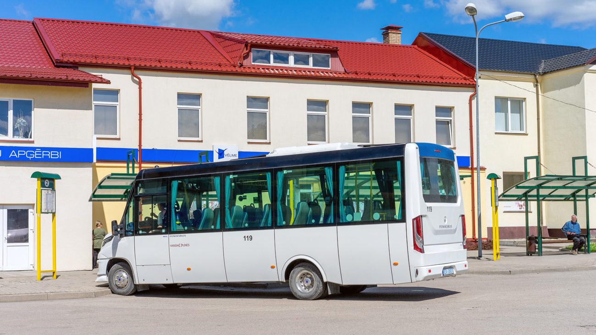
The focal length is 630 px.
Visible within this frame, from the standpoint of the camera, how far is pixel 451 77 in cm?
2802

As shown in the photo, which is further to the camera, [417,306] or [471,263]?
[471,263]

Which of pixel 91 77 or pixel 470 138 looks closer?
pixel 91 77

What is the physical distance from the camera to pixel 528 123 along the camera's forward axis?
30.6 metres

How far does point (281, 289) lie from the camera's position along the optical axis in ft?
48.7

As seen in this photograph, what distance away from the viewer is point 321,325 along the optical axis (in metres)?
8.77

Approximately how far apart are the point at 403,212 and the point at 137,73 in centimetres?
1489

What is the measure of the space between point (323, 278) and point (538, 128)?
73.6 ft

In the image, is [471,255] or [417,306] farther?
[471,255]

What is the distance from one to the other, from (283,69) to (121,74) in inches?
251

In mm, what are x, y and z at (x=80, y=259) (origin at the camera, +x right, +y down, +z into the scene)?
(-6838, 2882, 19766)

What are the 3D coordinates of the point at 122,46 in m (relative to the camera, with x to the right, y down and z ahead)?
(-6.85, -4.70, 24.50)

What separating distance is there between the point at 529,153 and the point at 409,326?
24.3 metres

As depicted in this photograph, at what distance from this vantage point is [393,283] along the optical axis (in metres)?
10.8

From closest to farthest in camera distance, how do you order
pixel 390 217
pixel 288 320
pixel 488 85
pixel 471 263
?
pixel 288 320 < pixel 390 217 < pixel 471 263 < pixel 488 85

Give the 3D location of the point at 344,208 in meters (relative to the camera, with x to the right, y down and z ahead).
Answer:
(0.86, 0.76, 11.53)

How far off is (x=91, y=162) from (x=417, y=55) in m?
17.4

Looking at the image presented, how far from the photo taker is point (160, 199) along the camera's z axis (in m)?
13.7

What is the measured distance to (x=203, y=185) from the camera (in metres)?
13.2

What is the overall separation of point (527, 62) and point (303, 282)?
2364 centimetres

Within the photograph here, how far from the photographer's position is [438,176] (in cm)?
1147

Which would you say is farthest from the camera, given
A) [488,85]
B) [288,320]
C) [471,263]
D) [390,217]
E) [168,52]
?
[488,85]

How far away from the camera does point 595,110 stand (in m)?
28.9
